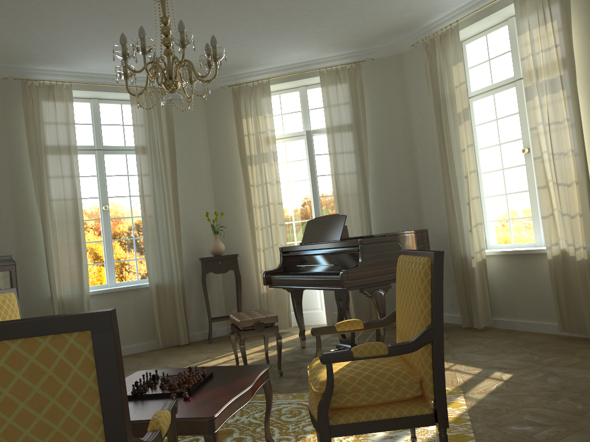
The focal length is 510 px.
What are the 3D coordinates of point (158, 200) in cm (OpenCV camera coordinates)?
(-179, -27, 670)

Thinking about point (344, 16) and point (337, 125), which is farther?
point (337, 125)

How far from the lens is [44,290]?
239 inches

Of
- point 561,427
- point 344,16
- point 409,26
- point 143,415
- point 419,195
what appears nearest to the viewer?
point 143,415

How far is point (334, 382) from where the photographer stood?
91.0 inches

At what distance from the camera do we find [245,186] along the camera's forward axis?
275 inches

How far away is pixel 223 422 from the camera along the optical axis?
7.59ft

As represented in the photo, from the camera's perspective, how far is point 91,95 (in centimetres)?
671

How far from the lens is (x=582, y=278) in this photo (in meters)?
4.63

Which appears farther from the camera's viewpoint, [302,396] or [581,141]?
[581,141]

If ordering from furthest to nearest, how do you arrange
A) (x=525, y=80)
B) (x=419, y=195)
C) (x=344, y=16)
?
1. (x=419, y=195)
2. (x=344, y=16)
3. (x=525, y=80)

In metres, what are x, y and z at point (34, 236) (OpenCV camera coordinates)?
(-3.09, 0.19, 6.07)

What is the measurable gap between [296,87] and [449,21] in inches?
90.5

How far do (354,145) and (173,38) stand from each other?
13.1 ft

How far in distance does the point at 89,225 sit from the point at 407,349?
5.50m

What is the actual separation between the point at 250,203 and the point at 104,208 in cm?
191

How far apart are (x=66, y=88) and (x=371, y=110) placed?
385 centimetres

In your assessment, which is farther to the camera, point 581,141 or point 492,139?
point 492,139

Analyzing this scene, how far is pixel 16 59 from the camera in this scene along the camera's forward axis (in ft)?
19.1

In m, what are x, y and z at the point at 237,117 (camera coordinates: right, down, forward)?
(-0.80, -1.43, 7.03)

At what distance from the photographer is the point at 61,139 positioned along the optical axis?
20.2ft

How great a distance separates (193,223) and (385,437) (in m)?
4.71

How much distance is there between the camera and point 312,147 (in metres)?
6.96
